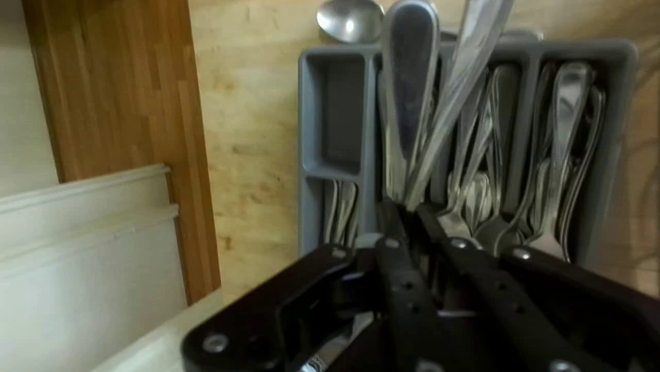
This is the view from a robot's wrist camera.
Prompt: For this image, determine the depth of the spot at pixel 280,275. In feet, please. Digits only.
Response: 0.4

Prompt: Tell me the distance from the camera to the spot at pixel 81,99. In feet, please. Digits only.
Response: 7.3

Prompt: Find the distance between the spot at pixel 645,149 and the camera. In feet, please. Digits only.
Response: 0.9

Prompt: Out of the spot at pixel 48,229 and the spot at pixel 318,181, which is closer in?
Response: spot at pixel 318,181

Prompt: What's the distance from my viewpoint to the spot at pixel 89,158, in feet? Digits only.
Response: 7.6

